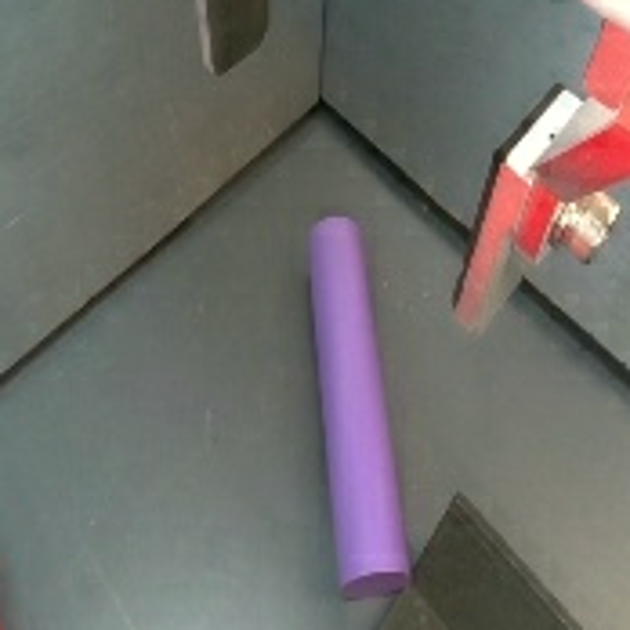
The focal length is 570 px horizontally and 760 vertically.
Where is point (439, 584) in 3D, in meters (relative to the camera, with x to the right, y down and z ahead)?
(0.056, 0.090, 0.260)

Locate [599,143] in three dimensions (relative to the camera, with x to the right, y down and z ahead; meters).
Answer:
(0.050, -0.023, 0.099)

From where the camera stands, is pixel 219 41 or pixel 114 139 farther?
pixel 114 139

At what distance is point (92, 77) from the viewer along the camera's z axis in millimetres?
316

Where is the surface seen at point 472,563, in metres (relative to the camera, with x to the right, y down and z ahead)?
(0.068, 0.080, 0.251)

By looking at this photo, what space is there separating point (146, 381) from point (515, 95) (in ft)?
0.82

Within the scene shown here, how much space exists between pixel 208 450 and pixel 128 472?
0.135ft

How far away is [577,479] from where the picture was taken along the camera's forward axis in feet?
0.97

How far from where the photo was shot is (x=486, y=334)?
332mm

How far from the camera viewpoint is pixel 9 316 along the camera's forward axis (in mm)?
306

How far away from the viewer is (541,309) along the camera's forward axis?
0.34 metres

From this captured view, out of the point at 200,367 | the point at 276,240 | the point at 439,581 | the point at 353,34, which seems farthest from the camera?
the point at 353,34

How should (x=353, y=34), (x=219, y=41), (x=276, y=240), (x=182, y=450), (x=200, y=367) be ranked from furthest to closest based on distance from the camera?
(x=353, y=34), (x=276, y=240), (x=200, y=367), (x=182, y=450), (x=219, y=41)

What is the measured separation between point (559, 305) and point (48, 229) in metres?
0.29

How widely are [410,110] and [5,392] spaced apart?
275mm

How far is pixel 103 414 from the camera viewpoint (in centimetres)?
30.7

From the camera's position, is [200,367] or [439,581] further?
[200,367]

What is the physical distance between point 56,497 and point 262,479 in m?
0.10

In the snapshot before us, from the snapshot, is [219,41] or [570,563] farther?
[570,563]

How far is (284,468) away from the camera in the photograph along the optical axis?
0.30 meters

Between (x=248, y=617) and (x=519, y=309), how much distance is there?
0.20m

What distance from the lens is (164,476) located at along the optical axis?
0.29m

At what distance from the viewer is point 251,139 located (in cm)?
37.5
